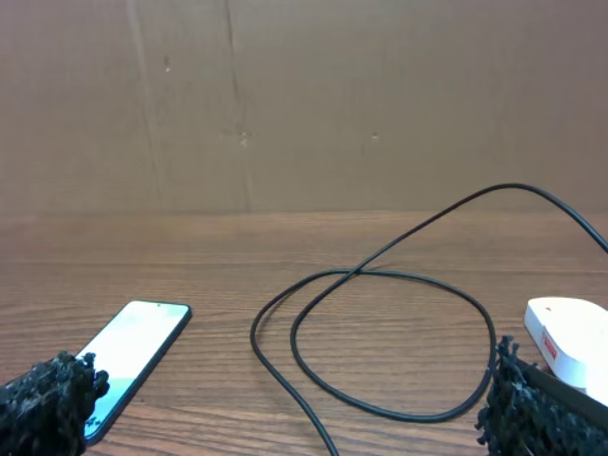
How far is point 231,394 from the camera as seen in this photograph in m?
0.327

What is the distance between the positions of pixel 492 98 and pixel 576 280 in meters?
0.255

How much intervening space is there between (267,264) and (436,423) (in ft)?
0.896

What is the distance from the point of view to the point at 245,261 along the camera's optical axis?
20.27 inches

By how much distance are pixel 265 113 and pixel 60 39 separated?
317 millimetres

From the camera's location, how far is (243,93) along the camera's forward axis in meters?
0.583

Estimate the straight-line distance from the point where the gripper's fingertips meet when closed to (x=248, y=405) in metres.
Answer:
0.247

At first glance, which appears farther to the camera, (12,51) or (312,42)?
(12,51)

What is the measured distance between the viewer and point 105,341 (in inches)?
15.06

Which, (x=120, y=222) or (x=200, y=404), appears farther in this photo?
(x=120, y=222)

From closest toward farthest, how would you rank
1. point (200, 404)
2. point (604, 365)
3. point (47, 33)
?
1. point (604, 365)
2. point (200, 404)
3. point (47, 33)

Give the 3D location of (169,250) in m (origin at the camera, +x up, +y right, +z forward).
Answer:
(-0.030, -0.184, 0.556)

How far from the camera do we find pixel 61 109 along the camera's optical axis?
0.627 meters

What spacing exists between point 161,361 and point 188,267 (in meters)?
0.163

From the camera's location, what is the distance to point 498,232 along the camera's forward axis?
1.782 ft

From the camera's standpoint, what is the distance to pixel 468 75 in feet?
1.765

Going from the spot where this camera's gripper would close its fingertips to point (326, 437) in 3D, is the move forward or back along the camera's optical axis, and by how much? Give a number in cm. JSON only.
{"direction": "forward", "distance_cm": 17.3}

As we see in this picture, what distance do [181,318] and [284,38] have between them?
0.384 m

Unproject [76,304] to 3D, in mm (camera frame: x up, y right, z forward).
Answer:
(-86, -255, 453)

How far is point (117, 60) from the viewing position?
1.920 feet

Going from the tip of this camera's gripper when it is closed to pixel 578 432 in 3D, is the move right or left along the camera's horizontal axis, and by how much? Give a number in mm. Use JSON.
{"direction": "right", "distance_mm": 48}

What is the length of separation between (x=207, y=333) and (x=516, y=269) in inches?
13.49

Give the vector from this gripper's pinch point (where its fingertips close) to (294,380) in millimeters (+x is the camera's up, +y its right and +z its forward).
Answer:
(-90, -6, 241)

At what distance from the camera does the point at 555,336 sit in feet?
0.965

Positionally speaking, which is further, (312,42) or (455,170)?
(455,170)

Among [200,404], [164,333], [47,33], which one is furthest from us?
[47,33]

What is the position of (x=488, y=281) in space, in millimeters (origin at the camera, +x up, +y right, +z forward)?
(-58, 198, 444)
